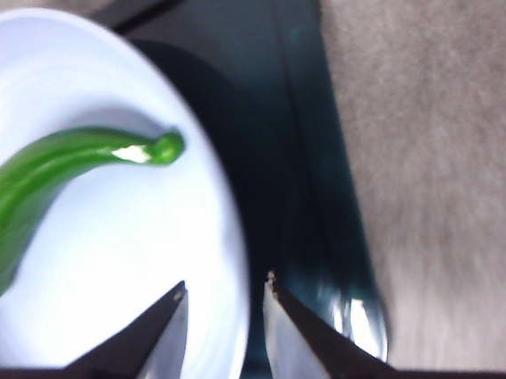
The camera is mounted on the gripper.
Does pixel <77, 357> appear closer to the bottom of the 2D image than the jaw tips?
Yes.
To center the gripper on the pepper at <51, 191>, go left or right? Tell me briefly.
Left, judging by the image.
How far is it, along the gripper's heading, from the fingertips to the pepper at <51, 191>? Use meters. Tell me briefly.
About 0.064 meters, forward only.
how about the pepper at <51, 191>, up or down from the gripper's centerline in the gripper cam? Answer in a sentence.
It has to go up to point at the pepper at <51, 191>.
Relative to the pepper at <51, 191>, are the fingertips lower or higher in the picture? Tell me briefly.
The fingertips are lower in the picture.
